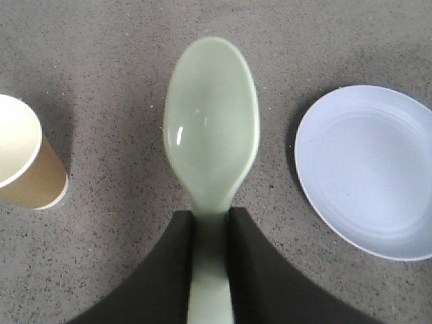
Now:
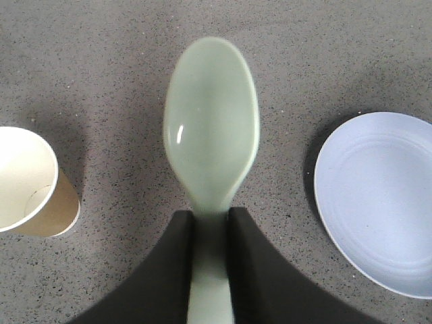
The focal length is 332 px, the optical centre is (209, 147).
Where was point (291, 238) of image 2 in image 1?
[274, 207]
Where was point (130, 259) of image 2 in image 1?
[118, 230]
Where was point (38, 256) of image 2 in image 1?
[28, 228]
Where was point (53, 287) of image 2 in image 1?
[43, 257]
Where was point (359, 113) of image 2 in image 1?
[339, 87]
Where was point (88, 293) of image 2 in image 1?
[76, 262]
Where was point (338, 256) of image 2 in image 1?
[320, 224]
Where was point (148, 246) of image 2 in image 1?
[135, 217]
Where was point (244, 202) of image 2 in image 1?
hidden
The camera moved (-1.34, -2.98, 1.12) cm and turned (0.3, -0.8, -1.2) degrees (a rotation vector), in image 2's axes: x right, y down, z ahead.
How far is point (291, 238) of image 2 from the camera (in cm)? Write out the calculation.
Match in image 1: (274, 207)
Lens distortion: small
Corrected for the turn = (274, 207) rotated by (-0.3, 0.8, 1.2) degrees = (278, 210)
Shift in y = 210 - 238 = -28 px
Pixels from centre = 210 - 147 = 63 px
Depth = (focal length * move down - pixels from centre * move ahead) / shift = (332 * (-2.98) - 63 * 1.12) / (-28) = (-989.36 - 70.56) / (-28) = -1059.92 / (-28) = 37.9 cm
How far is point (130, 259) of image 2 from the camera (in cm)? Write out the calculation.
Match in image 1: (118, 230)
Lens distortion: small
Corrected for the turn = (118, 230) rotated by (-0.3, 0.8, 1.2) degrees = (121, 230)
Shift in y = 230 - 259 = -29 px
Pixels from centre = 230 - 147 = 83 px
Depth = (focal length * move down - pixels from centre * move ahead) / shift = (332 * (-2.98) - 83 * 1.12) / (-29) = (-989.36 - 92.96) / (-29) = -1082.32 / (-29) = 37.3 cm
